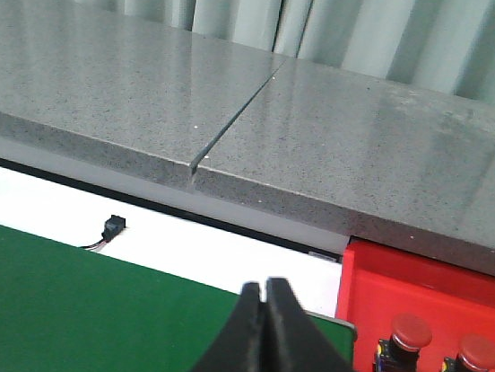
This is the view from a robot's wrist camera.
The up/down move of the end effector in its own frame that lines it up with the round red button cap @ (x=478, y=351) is 8.2 inches down.
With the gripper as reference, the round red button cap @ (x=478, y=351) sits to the right.
